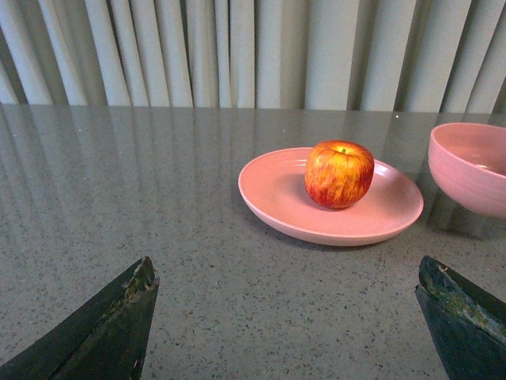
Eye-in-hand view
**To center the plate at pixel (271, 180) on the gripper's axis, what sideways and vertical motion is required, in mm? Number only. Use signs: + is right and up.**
+14, -107

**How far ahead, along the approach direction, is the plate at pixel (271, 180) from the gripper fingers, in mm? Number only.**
264

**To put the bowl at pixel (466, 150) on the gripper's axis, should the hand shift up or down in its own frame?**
down

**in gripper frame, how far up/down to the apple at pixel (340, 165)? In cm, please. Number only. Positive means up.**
-5.7

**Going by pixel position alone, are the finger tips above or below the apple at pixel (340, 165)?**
below

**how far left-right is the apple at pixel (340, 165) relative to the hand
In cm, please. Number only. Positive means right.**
+7.4

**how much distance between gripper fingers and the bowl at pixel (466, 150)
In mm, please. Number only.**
371

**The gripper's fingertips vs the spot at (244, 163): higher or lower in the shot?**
lower

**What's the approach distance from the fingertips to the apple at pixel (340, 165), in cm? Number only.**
19.5

